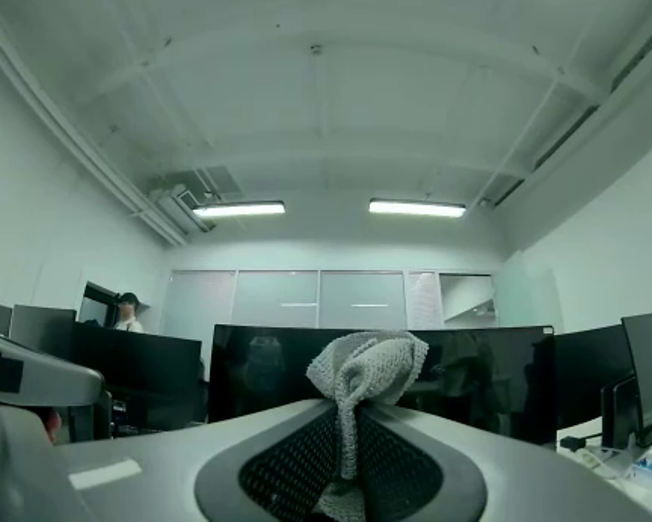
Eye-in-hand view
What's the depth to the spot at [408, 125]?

The spot at [408, 125] sits about 2.424 m away.

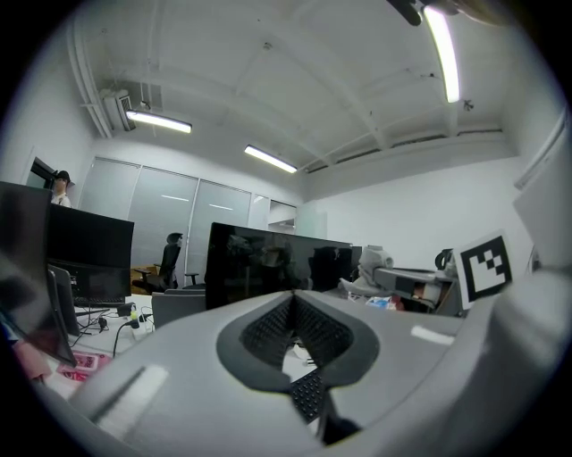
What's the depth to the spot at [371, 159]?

The spot at [371, 159] sits about 2.589 m away.

